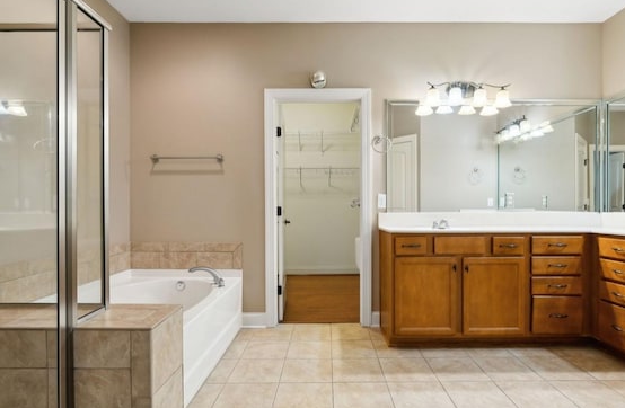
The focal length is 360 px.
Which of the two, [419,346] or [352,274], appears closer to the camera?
[419,346]

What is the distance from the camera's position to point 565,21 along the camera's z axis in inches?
116

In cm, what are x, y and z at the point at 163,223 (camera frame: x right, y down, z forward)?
(-127, 17, 308)

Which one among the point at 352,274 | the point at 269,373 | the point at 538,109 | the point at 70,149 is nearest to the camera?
the point at 70,149

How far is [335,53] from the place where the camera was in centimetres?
302

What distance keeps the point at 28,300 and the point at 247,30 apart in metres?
2.50

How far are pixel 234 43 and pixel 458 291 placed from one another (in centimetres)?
266

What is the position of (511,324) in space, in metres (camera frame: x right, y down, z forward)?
(1.41, 0.85, 2.48)

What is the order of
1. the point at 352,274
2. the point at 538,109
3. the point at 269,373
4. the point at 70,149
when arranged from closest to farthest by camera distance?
the point at 70,149
the point at 269,373
the point at 538,109
the point at 352,274

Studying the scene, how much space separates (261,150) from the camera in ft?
9.96

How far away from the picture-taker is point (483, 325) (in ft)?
8.15

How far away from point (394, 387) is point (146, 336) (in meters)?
1.44

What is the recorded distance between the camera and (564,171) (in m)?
2.95

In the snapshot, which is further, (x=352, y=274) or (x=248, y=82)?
(x=352, y=274)

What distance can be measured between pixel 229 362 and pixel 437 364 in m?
1.37

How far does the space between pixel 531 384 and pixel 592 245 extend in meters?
1.15

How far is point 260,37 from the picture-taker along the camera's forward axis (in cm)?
304

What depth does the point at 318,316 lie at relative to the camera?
3345 millimetres

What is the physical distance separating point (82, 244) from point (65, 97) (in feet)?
2.07

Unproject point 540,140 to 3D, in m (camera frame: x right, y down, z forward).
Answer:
(1.95, -0.54, 2.98)

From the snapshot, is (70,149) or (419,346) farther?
(419,346)

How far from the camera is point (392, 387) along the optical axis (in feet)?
6.66

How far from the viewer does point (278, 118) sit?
3.16 meters
